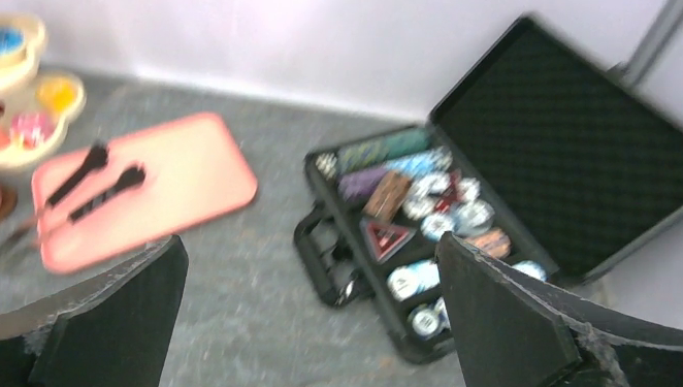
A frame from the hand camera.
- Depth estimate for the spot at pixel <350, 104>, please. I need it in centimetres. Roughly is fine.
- 82 cm
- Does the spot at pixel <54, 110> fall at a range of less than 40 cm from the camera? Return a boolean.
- false
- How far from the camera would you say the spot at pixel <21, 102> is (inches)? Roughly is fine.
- 30 in
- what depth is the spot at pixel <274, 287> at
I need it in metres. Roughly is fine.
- 0.58 m
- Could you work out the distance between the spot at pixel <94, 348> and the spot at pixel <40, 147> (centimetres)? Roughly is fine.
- 76 cm
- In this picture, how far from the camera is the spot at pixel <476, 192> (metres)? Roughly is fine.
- 0.62 m
